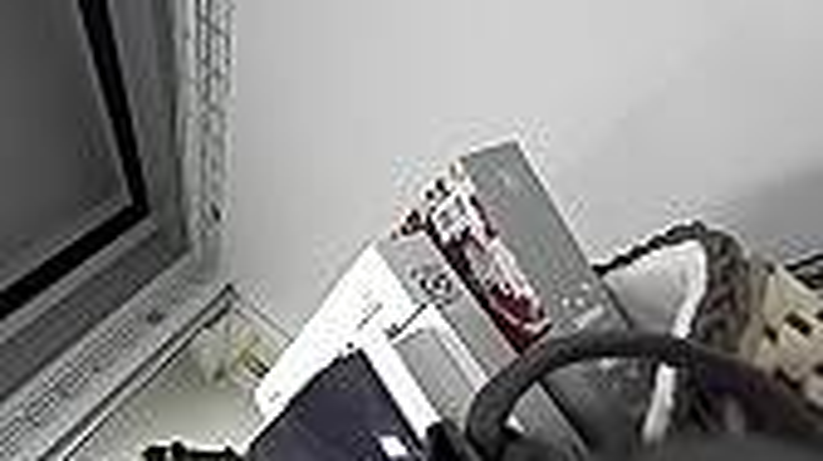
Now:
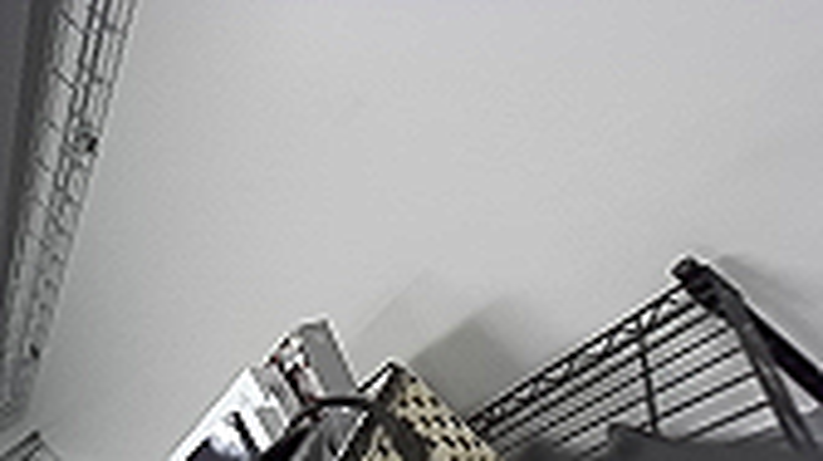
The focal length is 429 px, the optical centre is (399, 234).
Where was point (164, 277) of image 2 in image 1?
[326, 108]
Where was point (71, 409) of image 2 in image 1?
[256, 263]
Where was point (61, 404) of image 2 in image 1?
[247, 259]
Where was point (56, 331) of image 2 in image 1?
[230, 188]
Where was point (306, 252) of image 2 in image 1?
[533, 23]
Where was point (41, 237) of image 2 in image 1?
[192, 83]
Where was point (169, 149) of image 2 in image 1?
out of view
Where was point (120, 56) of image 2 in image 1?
out of view
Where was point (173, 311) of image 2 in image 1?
[342, 150]
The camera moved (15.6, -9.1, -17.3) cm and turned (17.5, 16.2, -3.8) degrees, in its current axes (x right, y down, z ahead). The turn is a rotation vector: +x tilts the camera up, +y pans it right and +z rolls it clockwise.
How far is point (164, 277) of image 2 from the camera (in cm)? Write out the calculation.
Same point in image 1: (326, 108)
Lens distortion: small
Corrected for the turn = (326, 108) rotated by (-17.5, -16.2, 3.8) degrees = (202, 229)
Shift in y = 229 - 277 = -48 px
Pixels from centre = 229 - 234 = -5 px
Depth = (focal length * move down - pixels from centre * move ahead) / shift = (429 * (-9.1) - (-5) * (-17.3)) / (-48) = (-3903.9 - 86.5) / (-48) = -3990.4 / (-48) = 83.1 cm
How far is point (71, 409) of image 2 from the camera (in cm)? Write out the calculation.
Same point in image 1: (256, 263)
Lens distortion: small
Corrected for the turn = (256, 263) rotated by (-17.5, -16.2, 3.8) degrees = (77, 402)
Shift in y = 402 - 409 = -7 px, too small to triangulate
Estimated depth ~ 121.2 cm
